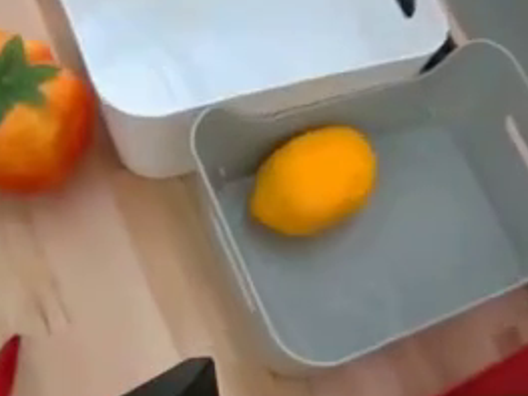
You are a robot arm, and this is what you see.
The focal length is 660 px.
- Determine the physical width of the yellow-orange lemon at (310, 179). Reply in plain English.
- The yellow-orange lemon at (310, 179) measures 6.6 cm across.
